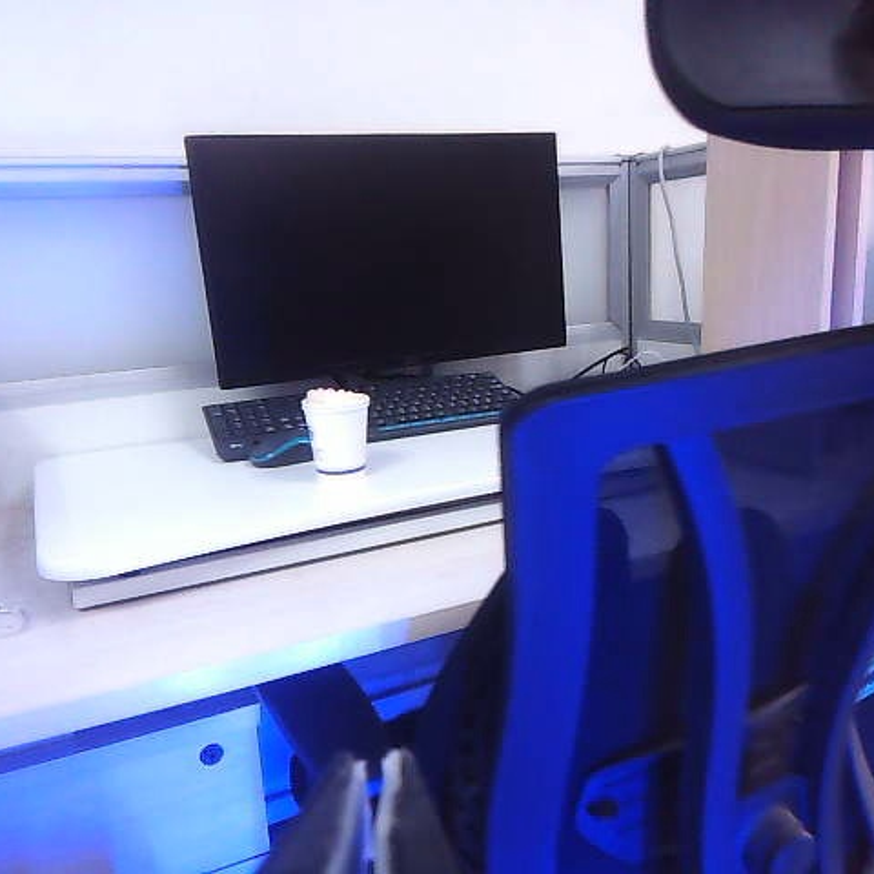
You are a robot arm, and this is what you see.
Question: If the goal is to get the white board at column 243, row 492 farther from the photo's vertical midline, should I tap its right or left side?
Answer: Right

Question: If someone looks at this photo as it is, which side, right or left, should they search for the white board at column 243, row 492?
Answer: Left

